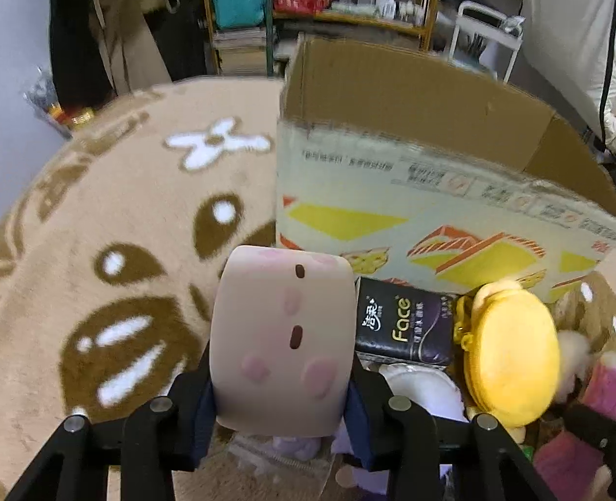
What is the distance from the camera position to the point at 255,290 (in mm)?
98

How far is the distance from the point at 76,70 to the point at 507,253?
107.2 cm

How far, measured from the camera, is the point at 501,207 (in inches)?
4.77

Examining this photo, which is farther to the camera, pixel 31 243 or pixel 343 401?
pixel 31 243

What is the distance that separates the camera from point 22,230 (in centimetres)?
22.4

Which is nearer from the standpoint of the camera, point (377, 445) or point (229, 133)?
point (377, 445)

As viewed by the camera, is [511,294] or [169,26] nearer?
[511,294]

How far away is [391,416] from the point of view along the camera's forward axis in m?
0.070

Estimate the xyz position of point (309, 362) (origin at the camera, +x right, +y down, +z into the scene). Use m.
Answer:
(0.001, 0.034, 0.088)

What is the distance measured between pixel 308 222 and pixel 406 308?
77mm

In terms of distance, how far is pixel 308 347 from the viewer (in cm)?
9.0

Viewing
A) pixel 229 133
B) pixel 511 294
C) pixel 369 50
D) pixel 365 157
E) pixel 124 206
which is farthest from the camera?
pixel 229 133

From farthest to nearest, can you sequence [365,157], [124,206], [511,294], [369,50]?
[124,206], [369,50], [511,294], [365,157]

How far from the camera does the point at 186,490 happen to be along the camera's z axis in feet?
0.393

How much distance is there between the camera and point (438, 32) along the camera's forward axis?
2.299 ft

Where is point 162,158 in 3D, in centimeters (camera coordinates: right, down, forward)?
(-13.9, -9.2, 25.9)

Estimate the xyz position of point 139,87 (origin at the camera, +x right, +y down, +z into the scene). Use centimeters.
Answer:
(-55.7, -57.4, 80.4)

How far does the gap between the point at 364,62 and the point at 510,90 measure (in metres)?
0.134

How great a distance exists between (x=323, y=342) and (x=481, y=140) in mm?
255

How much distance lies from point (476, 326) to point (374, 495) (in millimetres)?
110

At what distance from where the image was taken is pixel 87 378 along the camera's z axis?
0.474ft

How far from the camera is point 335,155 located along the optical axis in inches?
4.31

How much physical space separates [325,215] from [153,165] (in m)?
0.201
